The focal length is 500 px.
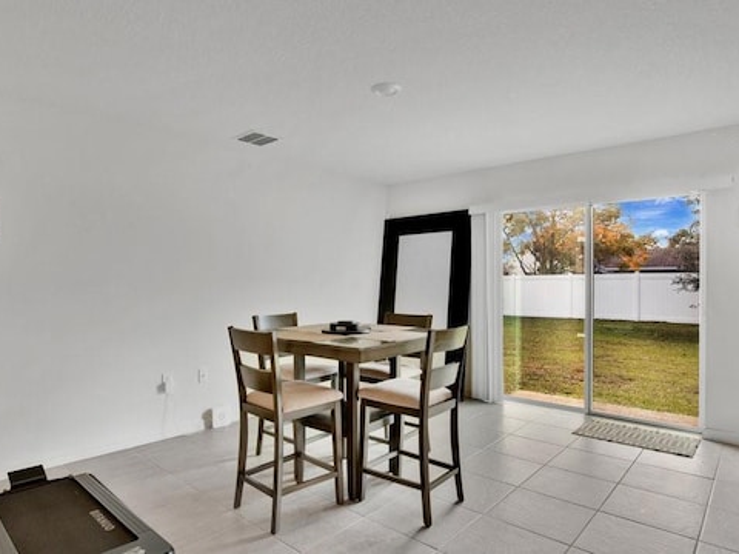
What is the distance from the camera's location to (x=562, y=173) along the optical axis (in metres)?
4.60

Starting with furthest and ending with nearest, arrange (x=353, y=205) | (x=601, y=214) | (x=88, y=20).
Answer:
(x=353, y=205), (x=601, y=214), (x=88, y=20)

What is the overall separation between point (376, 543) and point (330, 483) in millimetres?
699

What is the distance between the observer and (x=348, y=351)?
2.54 m

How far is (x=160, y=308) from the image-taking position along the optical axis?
3761mm

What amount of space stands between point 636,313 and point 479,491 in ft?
7.85

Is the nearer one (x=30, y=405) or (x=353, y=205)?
(x=30, y=405)

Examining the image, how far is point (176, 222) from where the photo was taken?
3844 mm

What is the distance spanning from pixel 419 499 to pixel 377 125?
255 centimetres

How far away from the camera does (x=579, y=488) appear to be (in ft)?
9.88

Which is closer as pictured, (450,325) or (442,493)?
(442,493)

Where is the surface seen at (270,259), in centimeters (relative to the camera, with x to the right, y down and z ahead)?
(-92, -16, 454)

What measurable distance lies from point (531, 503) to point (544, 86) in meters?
2.40

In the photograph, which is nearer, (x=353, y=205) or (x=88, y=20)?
(x=88, y=20)

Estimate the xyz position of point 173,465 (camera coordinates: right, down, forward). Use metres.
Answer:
(-1.31, 1.26, 3.26)

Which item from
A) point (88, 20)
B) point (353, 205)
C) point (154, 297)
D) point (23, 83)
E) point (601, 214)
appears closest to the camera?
point (88, 20)

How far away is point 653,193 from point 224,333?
3.75 metres

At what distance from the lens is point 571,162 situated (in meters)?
4.54

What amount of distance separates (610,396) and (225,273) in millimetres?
3569

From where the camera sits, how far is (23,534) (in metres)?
1.66

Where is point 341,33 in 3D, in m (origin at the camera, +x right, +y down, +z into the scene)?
(-0.13, -1.13, 2.30)

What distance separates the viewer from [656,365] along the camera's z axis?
14.3 ft

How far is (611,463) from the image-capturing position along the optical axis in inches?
134
